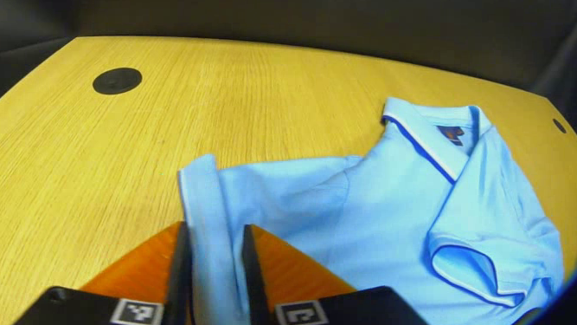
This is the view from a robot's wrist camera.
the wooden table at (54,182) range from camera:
13.1 cm.
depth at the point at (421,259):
16.1 cm.
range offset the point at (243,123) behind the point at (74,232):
8.9 cm.
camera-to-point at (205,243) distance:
13.1 cm.
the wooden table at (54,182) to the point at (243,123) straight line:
14.5 cm.
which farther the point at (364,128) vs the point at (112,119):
The point at (364,128).
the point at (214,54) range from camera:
27.4 cm.
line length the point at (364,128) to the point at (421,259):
13.3 cm.
